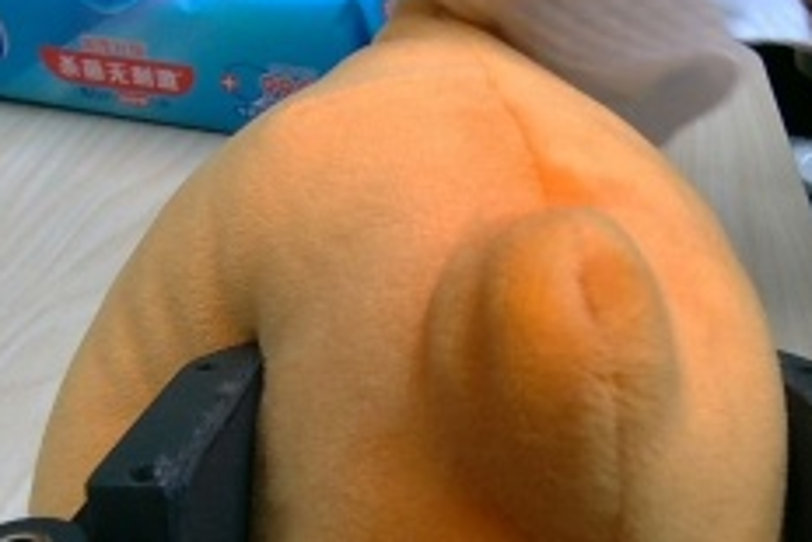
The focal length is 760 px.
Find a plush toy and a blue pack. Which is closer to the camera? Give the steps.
Plush toy: pixel (460, 250), depth ≈ 8.0 cm
Blue pack: pixel (166, 22), depth ≈ 27.8 cm
Depths: 8.0 < 27.8
Answer: plush toy
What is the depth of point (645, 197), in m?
0.082
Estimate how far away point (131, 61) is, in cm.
28.9
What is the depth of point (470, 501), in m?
0.077
